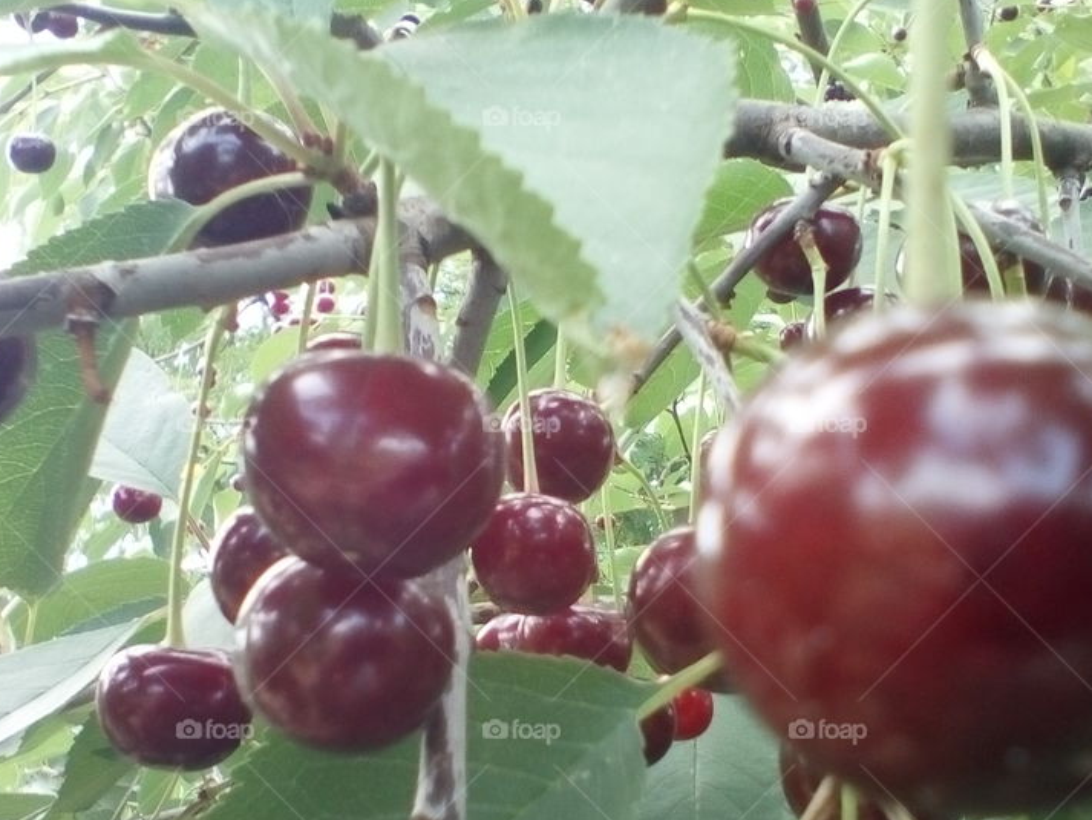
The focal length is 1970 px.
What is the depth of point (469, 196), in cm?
12.9
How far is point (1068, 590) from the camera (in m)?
0.13
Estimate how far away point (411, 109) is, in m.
0.13
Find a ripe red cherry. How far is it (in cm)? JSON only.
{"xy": [371, 460], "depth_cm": 16.4}
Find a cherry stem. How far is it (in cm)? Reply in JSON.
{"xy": [190, 482], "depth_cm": 20.5}
